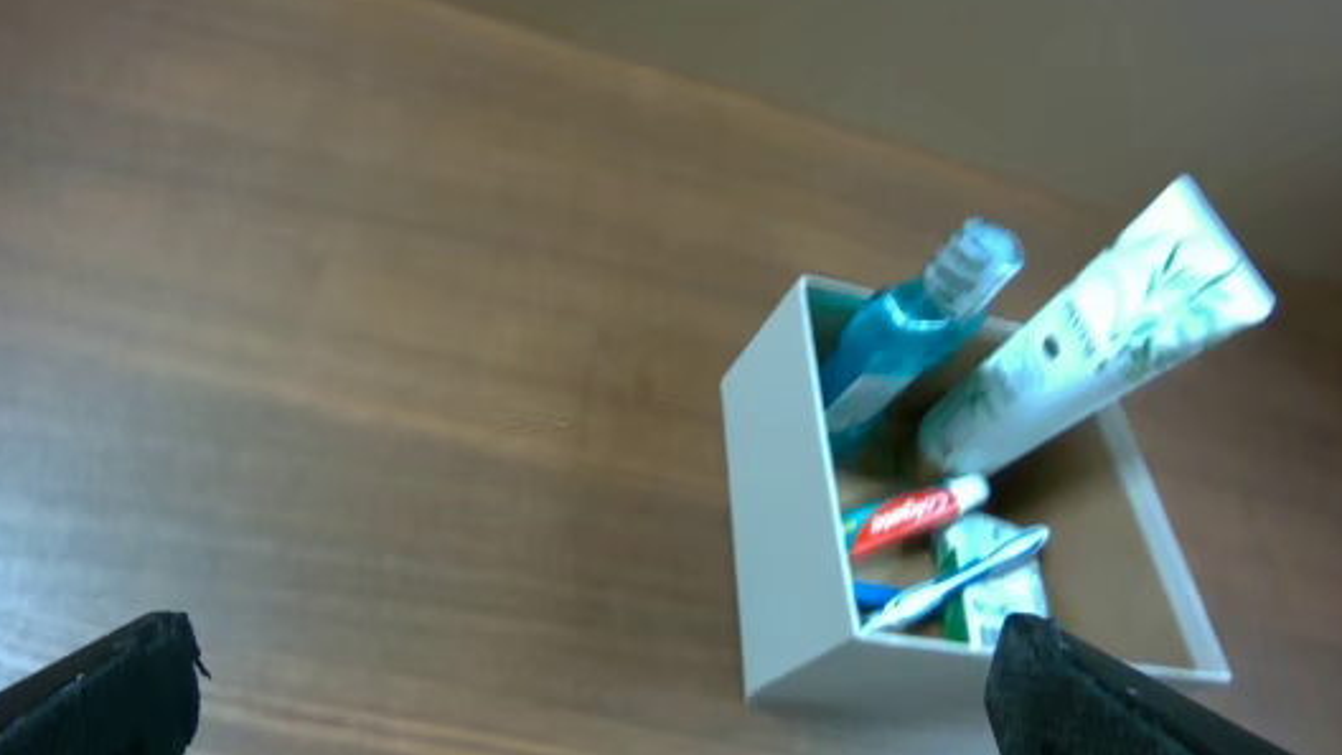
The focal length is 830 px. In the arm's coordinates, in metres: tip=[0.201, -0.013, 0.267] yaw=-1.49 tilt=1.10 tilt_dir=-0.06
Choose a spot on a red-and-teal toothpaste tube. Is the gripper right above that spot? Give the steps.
Red-and-teal toothpaste tube: pixel (898, 517)
Spot straight below the gripper: below the image
Gap right in the image ~ 0.241 m
Gap up in the image ~ 0.163 m
Image right, in the arm's axes = (cos(yaw), sin(yaw)) = (cos(-1.49), sin(-1.49)) = (0.081, -0.997)
Image up, in the arm's axes = (-sin(yaw), cos(yaw)) = (0.997, 0.081)
Move = gap right * image right + gap up * image up = 0.241 * (0.081, -0.997) + 0.163 * (0.997, 0.081) = (0.182, -0.227) m
Goal = tip + move = (0.201, -0.013) + (0.182, -0.227) = (0.383, -0.240) m
Distance to move = sqrt(0.182**2 + (-0.227)**2) = 0.291 m
Lined up (within 0.02 m)? 0.291 >= 0.02, so no
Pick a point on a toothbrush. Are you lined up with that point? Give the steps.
Toothbrush: pixel (928, 593)
Spot straight below the gripper: below the image
Gap right in the image ~ 0.253 m
Gap up in the image ~ 0.124 m
Image right, in the arm's axes = (cos(yaw), sin(yaw)) = (cos(-1.49), sin(-1.49)) = (0.081, -0.997)
Image up, in the arm's axes = (-sin(yaw), cos(yaw)) = (0.997, 0.081)
Move = gap right * image right + gap up * image up = 0.253 * (0.081, -0.997) + 0.124 * (0.997, 0.081) = (0.144, -0.242) m
Goal = tip + move = (0.201, -0.013) + (0.144, -0.242) = (0.345, -0.255) m
Distance to move = sqrt(0.144**2 + (-0.242)**2) = 0.282 m
Lined up (within 0.02 m)? 0.282 >= 0.02, so no
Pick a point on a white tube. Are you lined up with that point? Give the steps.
White tube: pixel (1170, 293)
Spot straight below the gripper: below the image
Gap right in the image ~ 0.289 m
Gap up in the image ~ 0.207 m
Image right, in the arm's axes = (cos(yaw), sin(yaw)) = (cos(-1.49), sin(-1.49)) = (0.081, -0.997)
Image up, in the arm's axes = (-sin(yaw), cos(yaw)) = (0.997, 0.081)
Move = gap right * image right + gap up * image up = 0.289 * (0.081, -0.997) + 0.207 * (0.997, 0.081) = (0.230, -0.271) m
Goal = tip + move = (0.201, -0.013) + (0.230, -0.271) = (0.431, -0.284) m
Distance to move = sqrt(0.230**2 + (-0.271)**2) = 0.355 m
Lined up (within 0.02 m)? 0.355 >= 0.02, so no
